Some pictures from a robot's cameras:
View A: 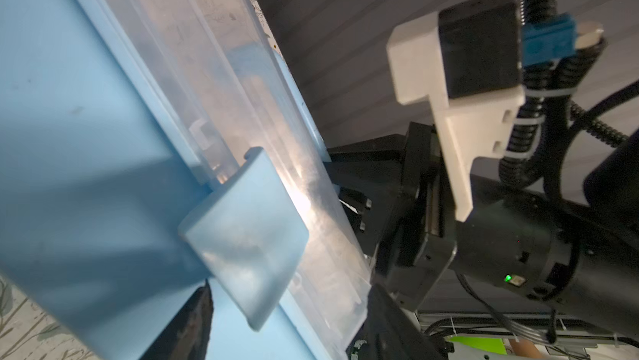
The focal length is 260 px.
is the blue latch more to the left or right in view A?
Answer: right
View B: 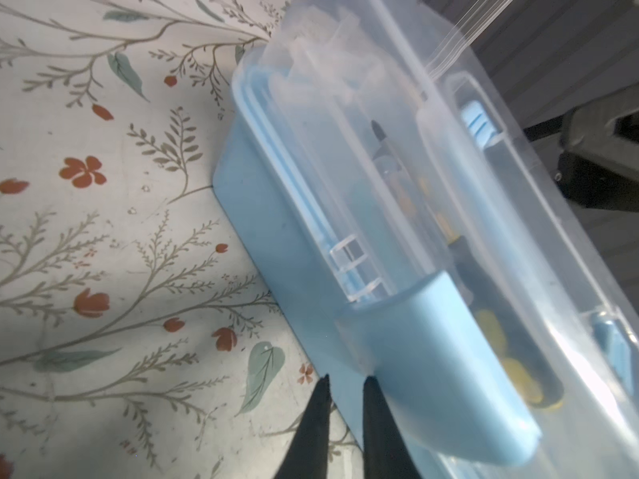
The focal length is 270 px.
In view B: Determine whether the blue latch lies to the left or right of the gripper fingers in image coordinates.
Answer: right
